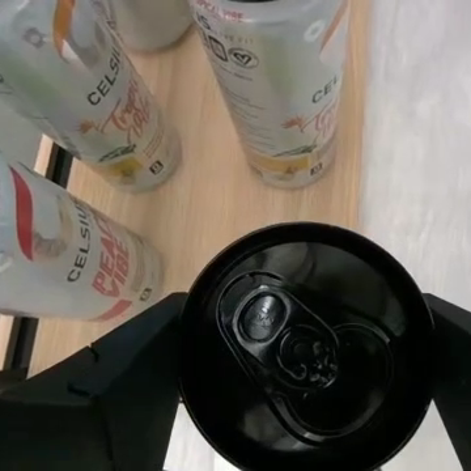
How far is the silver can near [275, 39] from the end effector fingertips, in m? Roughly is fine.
0.09
